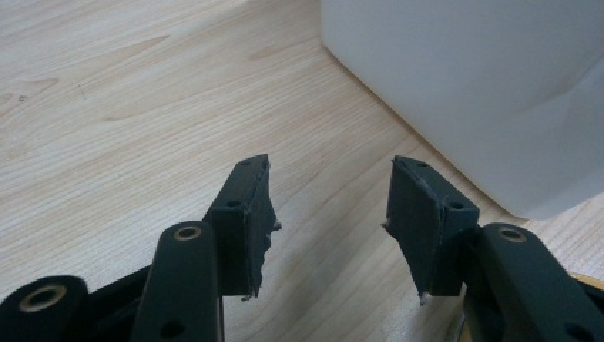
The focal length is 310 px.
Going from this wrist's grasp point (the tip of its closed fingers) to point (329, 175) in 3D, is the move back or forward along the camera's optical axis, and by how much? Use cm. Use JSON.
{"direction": "forward", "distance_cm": 3.7}

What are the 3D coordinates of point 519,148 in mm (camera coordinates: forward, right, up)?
(111, 78, 8)

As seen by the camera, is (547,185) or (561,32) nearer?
(561,32)

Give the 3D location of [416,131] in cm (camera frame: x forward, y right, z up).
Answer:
(16.4, 6.1, 2.1)

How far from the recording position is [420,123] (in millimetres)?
151

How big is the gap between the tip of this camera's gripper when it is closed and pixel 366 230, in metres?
0.035

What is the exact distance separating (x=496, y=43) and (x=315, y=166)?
0.087 metres

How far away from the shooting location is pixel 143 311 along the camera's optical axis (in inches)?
1.92

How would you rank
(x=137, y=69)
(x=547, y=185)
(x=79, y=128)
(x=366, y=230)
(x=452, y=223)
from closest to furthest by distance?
(x=452, y=223)
(x=547, y=185)
(x=366, y=230)
(x=79, y=128)
(x=137, y=69)

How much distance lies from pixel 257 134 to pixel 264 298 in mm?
82

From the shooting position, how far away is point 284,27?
0.689ft

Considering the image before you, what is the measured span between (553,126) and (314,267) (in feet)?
0.318

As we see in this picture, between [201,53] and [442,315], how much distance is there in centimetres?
19.4

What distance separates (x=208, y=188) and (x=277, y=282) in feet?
0.182

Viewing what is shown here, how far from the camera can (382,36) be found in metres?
0.142

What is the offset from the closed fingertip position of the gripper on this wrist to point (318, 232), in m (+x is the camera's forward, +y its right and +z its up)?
(0.023, -0.002, -0.020)

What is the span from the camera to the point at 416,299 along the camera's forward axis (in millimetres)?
121

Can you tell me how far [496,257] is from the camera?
0.062 m

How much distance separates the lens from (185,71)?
19.0 cm

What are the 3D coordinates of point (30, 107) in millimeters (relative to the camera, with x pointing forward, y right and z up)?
(177, -157, 37)

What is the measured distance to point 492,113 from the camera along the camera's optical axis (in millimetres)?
113

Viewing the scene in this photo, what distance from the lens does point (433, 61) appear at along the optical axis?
0.124 meters

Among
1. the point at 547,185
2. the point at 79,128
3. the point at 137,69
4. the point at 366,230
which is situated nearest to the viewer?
the point at 547,185

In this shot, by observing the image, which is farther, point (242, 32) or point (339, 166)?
point (242, 32)

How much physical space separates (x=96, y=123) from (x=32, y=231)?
63mm

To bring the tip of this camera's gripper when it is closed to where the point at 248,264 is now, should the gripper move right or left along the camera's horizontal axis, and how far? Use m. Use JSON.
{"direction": "left", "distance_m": 0.022}

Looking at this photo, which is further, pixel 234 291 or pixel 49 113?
pixel 49 113
